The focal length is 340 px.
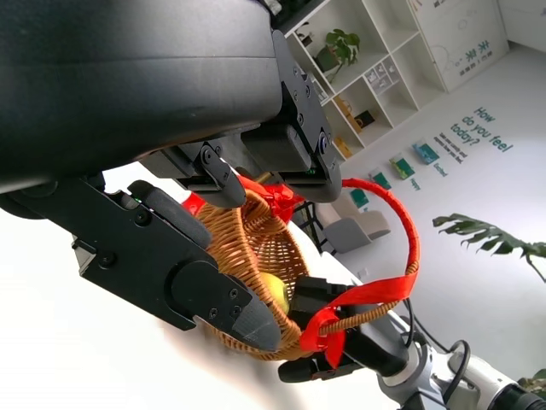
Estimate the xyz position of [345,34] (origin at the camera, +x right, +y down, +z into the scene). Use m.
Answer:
(0.688, -1.742, 3.436)

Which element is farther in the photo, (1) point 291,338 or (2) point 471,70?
(2) point 471,70

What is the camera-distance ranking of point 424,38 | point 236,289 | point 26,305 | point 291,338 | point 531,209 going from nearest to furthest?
1. point 236,289
2. point 26,305
3. point 291,338
4. point 531,209
5. point 424,38

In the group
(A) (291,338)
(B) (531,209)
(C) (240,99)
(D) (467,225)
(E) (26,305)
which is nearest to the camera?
(C) (240,99)

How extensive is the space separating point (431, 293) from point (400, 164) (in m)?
1.44

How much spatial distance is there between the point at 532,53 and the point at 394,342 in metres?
4.09

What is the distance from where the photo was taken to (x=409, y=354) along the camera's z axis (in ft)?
1.12

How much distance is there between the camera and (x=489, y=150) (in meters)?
2.96

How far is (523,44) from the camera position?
11.028 feet

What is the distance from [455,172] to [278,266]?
10.023ft

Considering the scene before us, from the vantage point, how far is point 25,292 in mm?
230

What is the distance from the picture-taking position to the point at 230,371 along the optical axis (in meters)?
0.35

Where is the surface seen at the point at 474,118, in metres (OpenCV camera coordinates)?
(1.906, -0.840, 3.246)

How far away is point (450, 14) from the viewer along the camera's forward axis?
3.22 metres

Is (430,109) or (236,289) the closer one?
(236,289)

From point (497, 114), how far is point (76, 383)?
12.285ft

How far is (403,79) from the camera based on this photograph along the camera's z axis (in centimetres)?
362.2

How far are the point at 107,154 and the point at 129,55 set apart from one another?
0.060 ft

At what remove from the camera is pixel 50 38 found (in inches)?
2.03

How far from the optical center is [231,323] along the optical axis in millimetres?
108

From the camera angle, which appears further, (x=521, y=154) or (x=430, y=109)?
(x=430, y=109)

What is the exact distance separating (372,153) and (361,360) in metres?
3.70

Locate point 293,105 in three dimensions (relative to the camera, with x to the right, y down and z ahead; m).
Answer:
(0.006, -0.035, 0.118)
